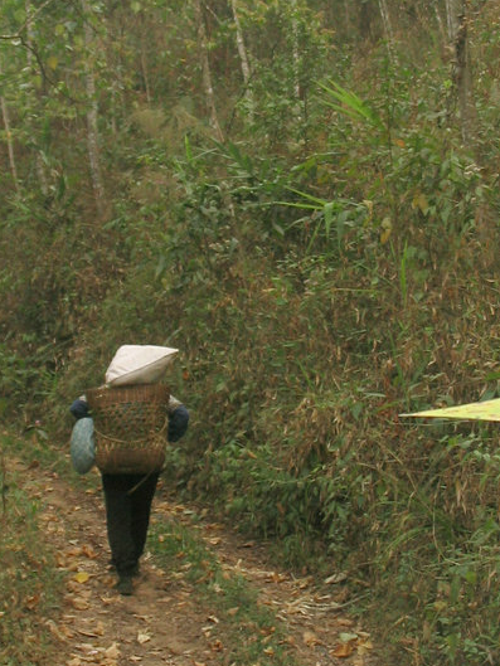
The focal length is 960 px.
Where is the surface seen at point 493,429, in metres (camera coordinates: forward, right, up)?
(4.02, 1.01, -0.40)

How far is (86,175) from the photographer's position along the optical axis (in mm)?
6630

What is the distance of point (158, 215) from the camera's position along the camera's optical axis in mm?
6583

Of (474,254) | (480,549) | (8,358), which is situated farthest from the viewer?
(8,358)

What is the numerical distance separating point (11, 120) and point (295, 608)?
374 cm

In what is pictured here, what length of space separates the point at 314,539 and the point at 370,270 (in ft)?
4.75

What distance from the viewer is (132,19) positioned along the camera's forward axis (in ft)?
18.0

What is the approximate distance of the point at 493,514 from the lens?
3.92 m

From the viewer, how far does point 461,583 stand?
3.83 m

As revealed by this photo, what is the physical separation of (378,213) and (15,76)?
2.01m

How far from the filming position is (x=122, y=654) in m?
4.22

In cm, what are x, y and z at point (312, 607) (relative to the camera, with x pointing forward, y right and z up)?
(462, 30, -131)

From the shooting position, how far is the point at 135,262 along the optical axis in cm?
668

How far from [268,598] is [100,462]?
1.07m

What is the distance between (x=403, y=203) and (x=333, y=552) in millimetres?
1794

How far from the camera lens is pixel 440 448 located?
169 inches

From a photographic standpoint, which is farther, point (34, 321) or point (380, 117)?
point (34, 321)

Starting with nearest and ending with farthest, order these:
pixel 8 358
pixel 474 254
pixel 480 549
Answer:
1. pixel 480 549
2. pixel 474 254
3. pixel 8 358

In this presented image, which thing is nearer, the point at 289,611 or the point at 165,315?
the point at 289,611

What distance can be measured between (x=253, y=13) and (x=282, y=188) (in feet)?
3.61

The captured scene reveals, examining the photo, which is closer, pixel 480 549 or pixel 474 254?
pixel 480 549

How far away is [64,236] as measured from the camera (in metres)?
6.64

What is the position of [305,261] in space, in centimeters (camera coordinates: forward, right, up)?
(546, 31, 41)
